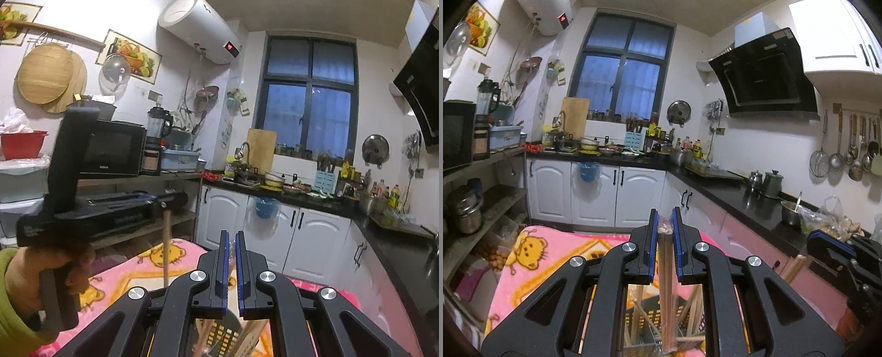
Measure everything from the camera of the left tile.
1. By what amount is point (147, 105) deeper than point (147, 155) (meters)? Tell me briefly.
About 0.29 meters further away.
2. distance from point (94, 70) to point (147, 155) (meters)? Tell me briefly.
It's about 0.72 meters.
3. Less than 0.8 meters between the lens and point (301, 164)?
no
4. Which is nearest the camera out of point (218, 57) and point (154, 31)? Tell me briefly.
Point (154, 31), I think.
